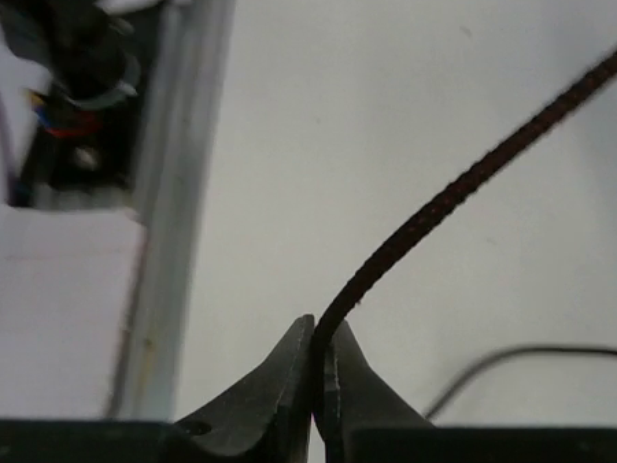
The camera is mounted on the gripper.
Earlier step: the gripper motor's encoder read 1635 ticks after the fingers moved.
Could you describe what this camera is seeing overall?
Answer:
A dark gripper points at a pale, mostly plain surface, with a dark cord rising from between its tips towards the upper right. Another thin dark line curves across the lower right. On the left there is a blurry greyish strip, with a white area and some dark clutter beyond it.
Is the surface at (339, 152) located more distant from the camera compared to the surface at (294, 421)? Write 1 for yes and 0 for no.
Answer:
1
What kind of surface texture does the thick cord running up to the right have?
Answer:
Braided or woven, with small flecks
Between the surface at (130, 10) and the point at (181, 169), which is nearer the lens?
Answer:
The point at (181, 169).
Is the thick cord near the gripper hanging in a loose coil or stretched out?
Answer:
It is stretched out in a gentle curve, not coiled.
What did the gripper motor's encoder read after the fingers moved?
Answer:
1635 ticks
